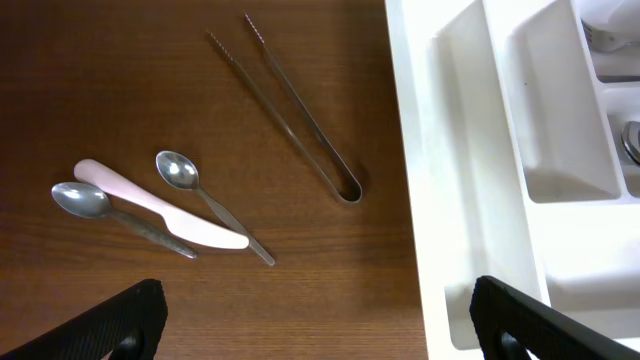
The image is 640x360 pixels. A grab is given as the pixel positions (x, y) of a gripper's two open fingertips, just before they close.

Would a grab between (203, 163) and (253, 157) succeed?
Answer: No

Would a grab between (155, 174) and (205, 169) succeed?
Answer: Yes

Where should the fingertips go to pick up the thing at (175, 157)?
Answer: [[163, 194], [196, 151]]

